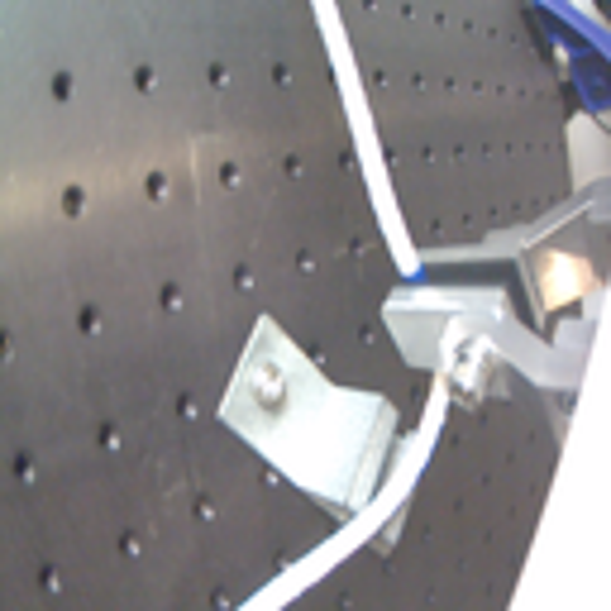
Tell me the distance between the camera and the point at (11, 584). Answer: 0.115 meters
closer to camera: the point at (322, 116) or the point at (26, 584)? Answer: the point at (26, 584)
Of the point at (131, 494) and the point at (422, 155), which is a longer way from the camera? Answer: the point at (422, 155)
Depth of the point at (116, 284) from the viewer? Answer: 0.135 meters
